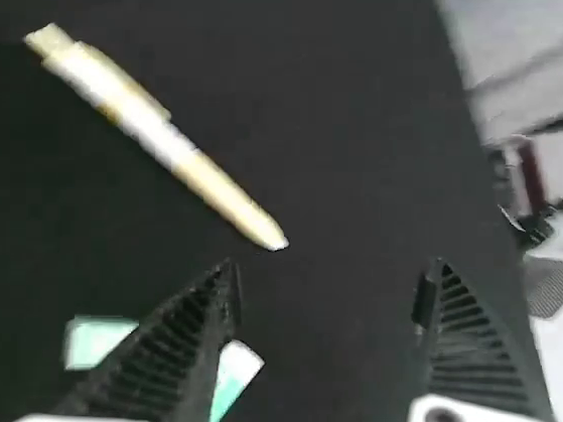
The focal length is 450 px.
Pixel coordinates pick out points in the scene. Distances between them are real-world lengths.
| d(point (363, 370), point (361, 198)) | 10.4 cm. |
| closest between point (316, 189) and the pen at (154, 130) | The pen at (154, 130). |
